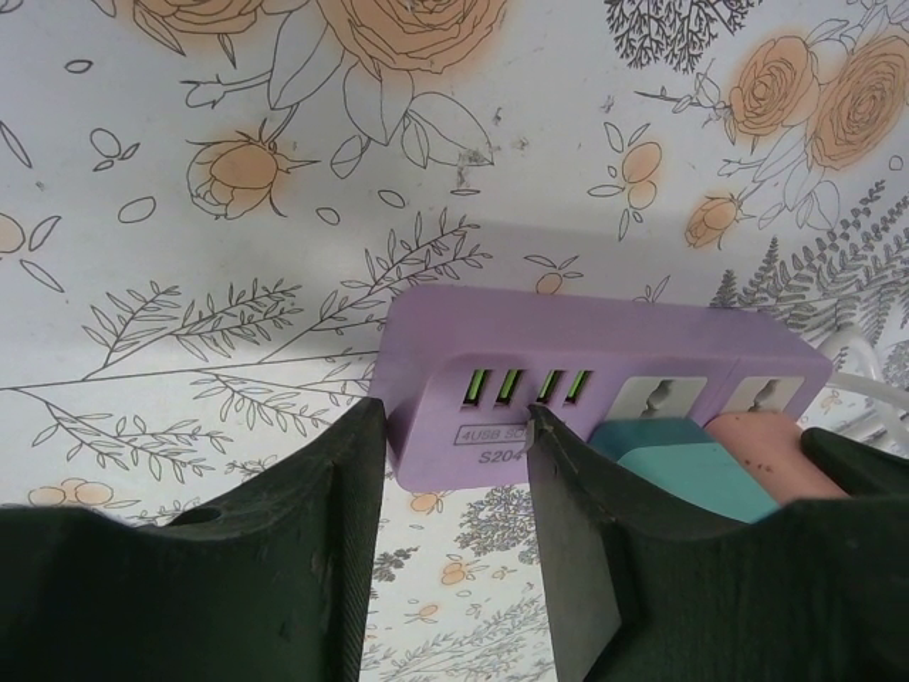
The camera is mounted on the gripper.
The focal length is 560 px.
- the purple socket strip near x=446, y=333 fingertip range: 1.0 inches
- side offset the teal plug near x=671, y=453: 2.4 inches to the right
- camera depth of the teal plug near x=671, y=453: 6.1 inches
